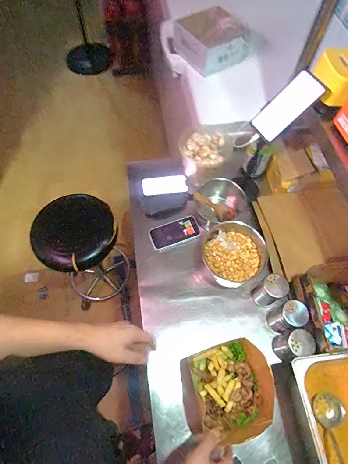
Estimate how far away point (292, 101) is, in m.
0.661
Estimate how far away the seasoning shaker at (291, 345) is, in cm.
69.6
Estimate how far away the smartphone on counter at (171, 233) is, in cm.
87.2
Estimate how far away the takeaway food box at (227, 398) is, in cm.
66.1
